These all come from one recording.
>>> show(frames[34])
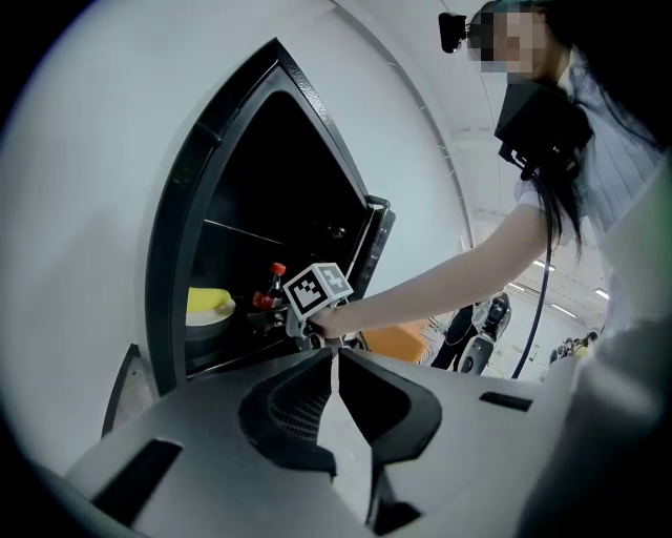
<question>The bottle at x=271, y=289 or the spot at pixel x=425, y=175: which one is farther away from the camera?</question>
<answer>the spot at pixel x=425, y=175</answer>
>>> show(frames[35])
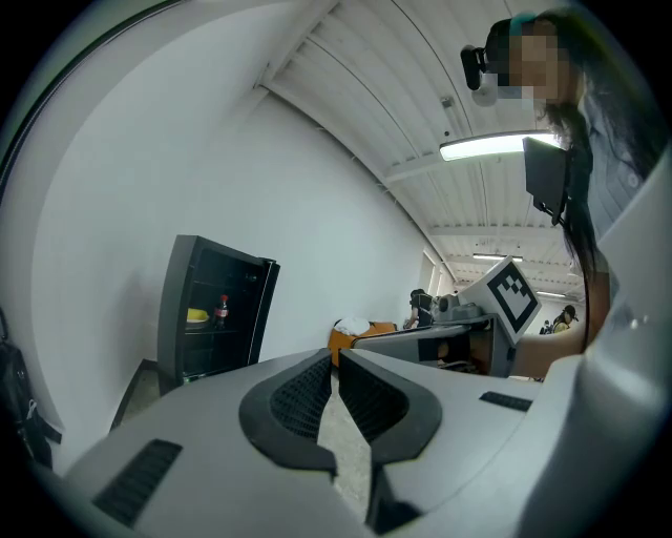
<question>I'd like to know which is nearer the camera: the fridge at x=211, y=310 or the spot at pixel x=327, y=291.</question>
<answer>the fridge at x=211, y=310</answer>
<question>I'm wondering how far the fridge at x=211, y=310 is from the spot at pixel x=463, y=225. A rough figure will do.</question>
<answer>4.0 m</answer>
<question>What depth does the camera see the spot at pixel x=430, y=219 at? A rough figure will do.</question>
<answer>3.0 m</answer>
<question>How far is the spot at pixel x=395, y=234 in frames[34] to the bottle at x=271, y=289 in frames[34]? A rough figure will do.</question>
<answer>1.5 m</answer>
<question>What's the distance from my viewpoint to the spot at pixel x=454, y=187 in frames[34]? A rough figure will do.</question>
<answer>2.1 m</answer>
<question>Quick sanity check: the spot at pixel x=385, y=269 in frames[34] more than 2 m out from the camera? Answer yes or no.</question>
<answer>no</answer>
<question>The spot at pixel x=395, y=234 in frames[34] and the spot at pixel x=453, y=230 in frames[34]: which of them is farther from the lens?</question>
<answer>the spot at pixel x=453, y=230 in frames[34]</answer>
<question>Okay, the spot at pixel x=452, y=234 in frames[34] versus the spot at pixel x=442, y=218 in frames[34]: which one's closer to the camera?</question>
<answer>the spot at pixel x=442, y=218 in frames[34]</answer>
